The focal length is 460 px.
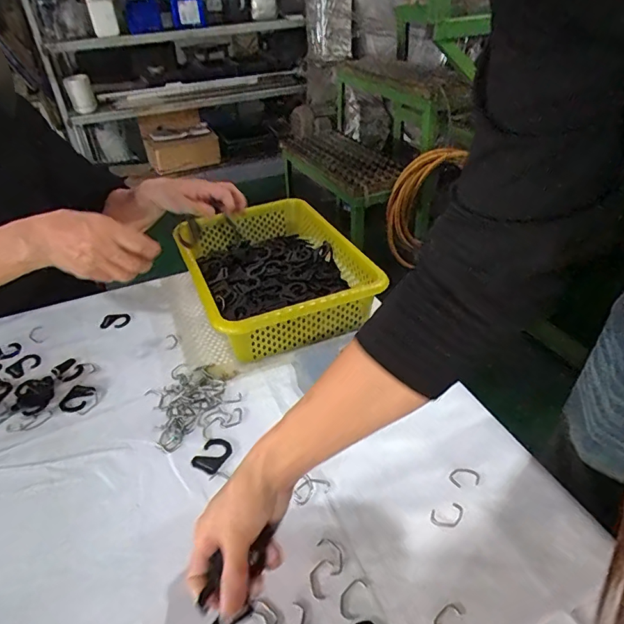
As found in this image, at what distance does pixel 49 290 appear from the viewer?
723mm

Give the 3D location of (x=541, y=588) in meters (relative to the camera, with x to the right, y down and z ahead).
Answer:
(0.200, 0.241, 0.398)

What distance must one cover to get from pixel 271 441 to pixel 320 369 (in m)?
0.256

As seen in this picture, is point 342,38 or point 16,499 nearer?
point 16,499

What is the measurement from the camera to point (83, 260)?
0.491 meters

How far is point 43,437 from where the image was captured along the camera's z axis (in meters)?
0.555

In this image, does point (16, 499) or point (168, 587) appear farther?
point (16, 499)

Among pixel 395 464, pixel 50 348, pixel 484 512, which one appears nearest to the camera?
pixel 484 512

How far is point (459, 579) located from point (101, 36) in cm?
250.6

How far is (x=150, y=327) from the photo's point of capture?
72.1 cm

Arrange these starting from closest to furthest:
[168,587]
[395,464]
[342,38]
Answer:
1. [168,587]
2. [395,464]
3. [342,38]

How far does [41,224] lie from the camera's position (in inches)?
19.16

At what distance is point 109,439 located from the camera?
0.551 metres

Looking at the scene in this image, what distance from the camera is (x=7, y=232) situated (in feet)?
1.612

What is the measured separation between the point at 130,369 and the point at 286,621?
15.56 inches

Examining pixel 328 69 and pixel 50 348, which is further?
pixel 328 69

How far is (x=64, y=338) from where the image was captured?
0.706 meters

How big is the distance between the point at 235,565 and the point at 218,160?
8.805 feet

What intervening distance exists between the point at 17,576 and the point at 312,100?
240.2 centimetres

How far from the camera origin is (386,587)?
1.322 ft

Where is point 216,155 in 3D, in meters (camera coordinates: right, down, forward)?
(-0.574, -0.937, 2.732)

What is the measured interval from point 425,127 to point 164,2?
1669 millimetres

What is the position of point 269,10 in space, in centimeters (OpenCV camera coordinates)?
(-23.1, -161.3, 244.2)
